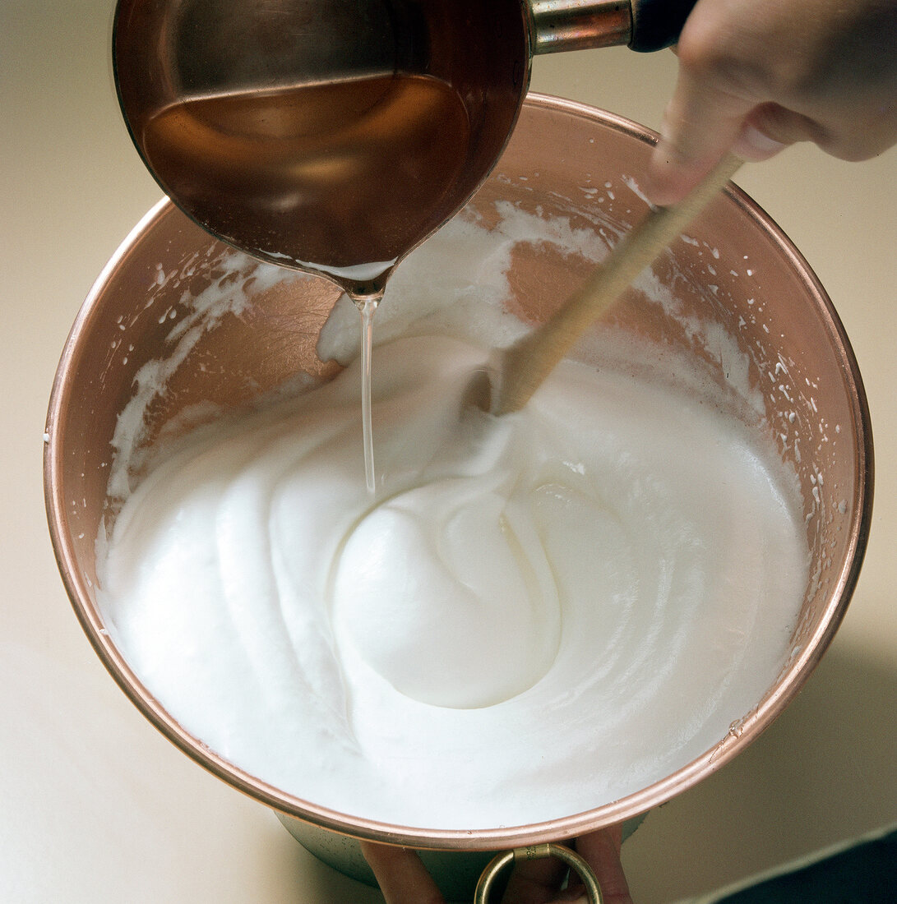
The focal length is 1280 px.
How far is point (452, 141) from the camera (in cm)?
35.1
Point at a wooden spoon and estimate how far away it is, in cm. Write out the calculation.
Position in the image: (592, 298)
Edges: (483, 407), (736, 157)
Span in the image = √((736 - 483)² + (407 - 157)²) = 356 px
Real span ≈ 11.2 cm
Distance from the camera = focal length × real span / span in the image = 1280 × 11.2 / 356 = 40.3 cm
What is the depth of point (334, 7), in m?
0.341
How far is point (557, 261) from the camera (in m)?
0.461
